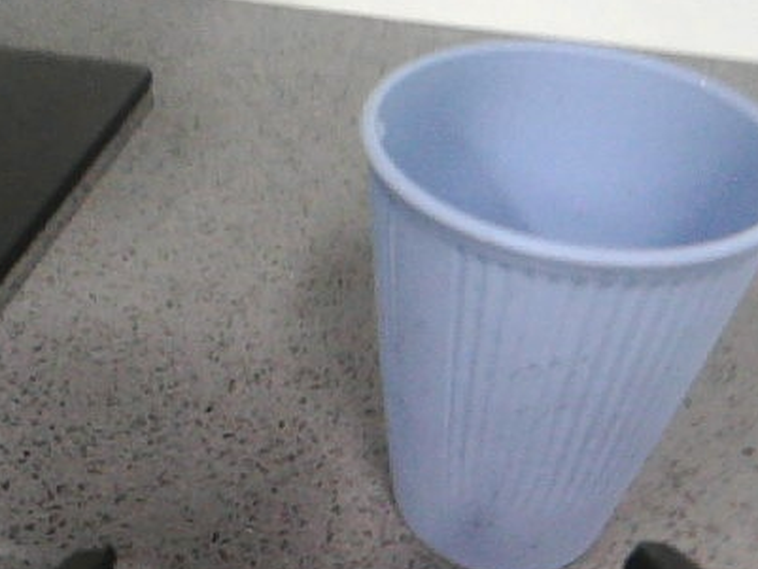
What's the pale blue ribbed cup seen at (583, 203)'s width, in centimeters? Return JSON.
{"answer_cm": 7}
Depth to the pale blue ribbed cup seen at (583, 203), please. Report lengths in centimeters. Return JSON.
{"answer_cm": 22}
